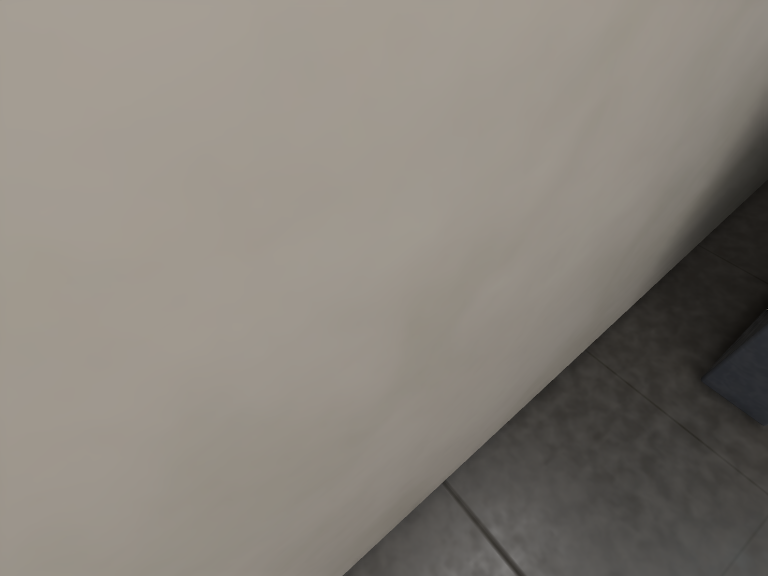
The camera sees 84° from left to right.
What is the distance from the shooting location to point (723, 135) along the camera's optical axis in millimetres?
775

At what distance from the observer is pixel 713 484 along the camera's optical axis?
110.0 cm

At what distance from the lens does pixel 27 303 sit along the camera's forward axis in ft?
0.613

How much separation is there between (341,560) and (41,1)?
1104 mm

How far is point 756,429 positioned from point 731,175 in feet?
2.238

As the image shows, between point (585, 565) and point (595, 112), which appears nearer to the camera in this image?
point (595, 112)

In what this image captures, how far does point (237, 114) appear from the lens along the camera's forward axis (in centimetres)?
19.4

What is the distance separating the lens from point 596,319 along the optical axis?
1135 millimetres

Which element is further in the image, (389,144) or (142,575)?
(142,575)

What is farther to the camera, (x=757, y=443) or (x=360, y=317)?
(x=757, y=443)

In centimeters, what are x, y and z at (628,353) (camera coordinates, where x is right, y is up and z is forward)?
(75.4, -20.2, 132.0)

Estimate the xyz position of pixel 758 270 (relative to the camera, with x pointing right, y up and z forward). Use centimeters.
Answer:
(123.3, 5.8, 140.9)

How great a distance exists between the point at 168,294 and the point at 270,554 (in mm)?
549

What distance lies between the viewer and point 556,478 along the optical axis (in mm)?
1160

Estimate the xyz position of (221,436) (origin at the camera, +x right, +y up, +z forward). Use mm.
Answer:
(-132, -121, 348)

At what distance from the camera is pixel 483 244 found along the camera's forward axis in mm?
433

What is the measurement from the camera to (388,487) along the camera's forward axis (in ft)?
2.708

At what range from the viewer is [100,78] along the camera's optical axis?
0.506 feet

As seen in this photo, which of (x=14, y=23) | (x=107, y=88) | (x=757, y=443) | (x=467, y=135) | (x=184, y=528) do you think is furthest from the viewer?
(x=757, y=443)

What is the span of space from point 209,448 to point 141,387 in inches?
4.45

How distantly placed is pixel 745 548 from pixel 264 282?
53.25 inches

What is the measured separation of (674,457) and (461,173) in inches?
47.80

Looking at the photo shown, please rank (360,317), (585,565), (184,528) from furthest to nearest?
(585,565) > (184,528) > (360,317)
